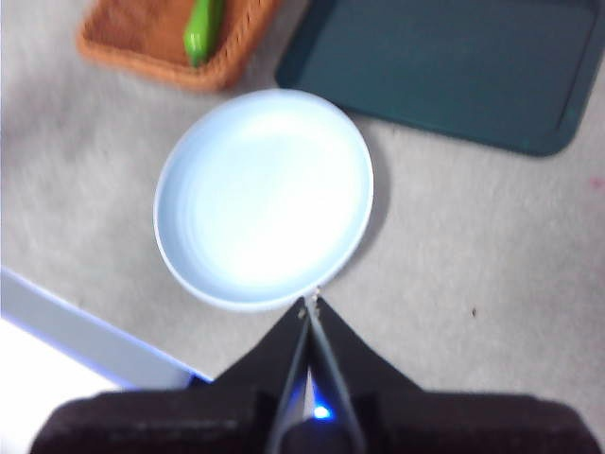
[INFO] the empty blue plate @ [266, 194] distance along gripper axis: 257 mm
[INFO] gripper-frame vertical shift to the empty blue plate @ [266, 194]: down 41 mm
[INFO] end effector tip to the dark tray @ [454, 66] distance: 318 mm
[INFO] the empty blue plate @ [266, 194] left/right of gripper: left
